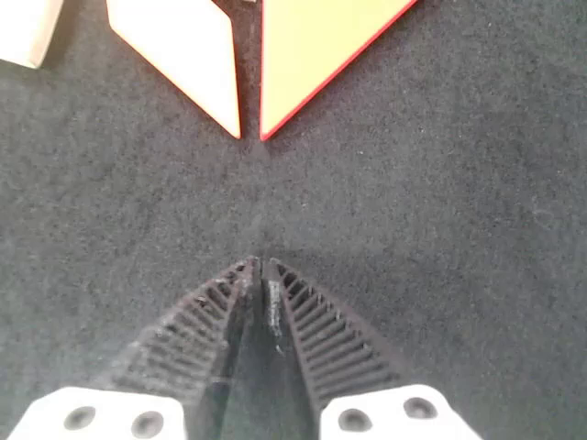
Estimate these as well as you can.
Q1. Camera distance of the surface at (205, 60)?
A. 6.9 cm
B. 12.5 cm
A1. B. 12.5 cm

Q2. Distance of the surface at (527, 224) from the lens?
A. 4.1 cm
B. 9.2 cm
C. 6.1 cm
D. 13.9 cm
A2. D. 13.9 cm

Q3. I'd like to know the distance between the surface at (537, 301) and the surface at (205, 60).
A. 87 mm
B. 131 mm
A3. B. 131 mm

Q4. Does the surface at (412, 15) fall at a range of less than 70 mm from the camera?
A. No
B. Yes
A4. A. No

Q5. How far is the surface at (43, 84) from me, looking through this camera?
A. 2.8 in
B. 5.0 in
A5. B. 5.0 in

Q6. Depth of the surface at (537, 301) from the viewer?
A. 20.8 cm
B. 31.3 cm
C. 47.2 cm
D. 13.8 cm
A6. D. 13.8 cm

